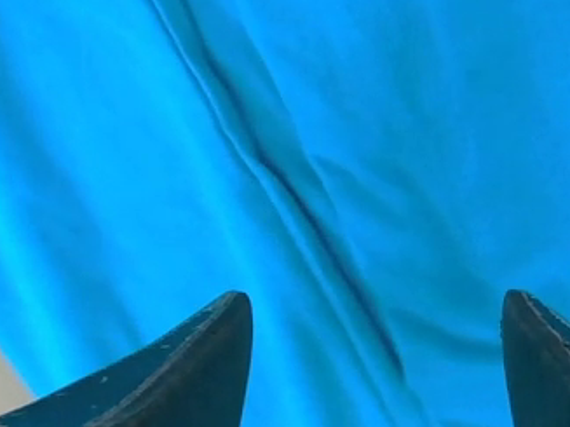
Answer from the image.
How far into the scene is the cloth near (x=410, y=18), counting from the camera? Give it in cm. A rough figure will do. Digits only.
=> 17
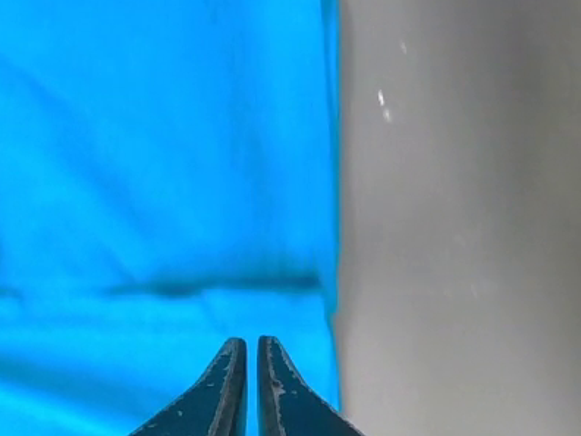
How far into the scene is the surface at (x=446, y=19), counting from the camera? Give it in cm. A rough figure will do. Digits only.
=> 17
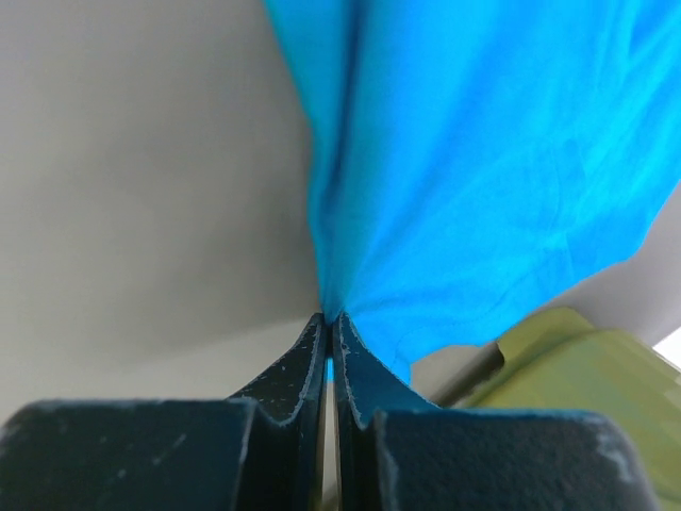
How far into the scene is the surface at (x=460, y=58), counting from the camera? Give it in cm. A rough figure will do. Digits only.
=> 12
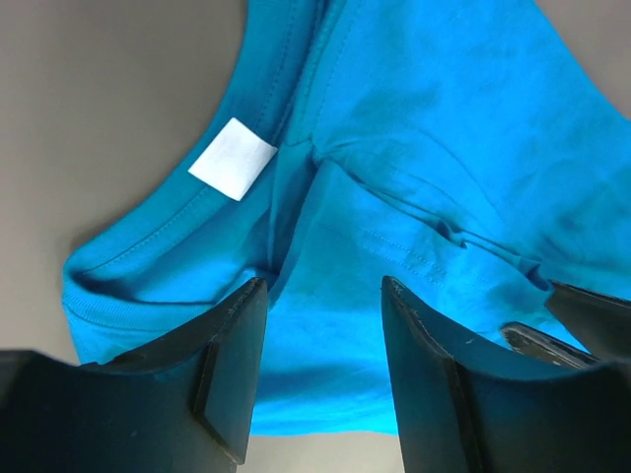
How far into the scene is the surface at (x=377, y=55), counting from the camera? Give it in cm. A rough figure will do. Digits only.
=> 13
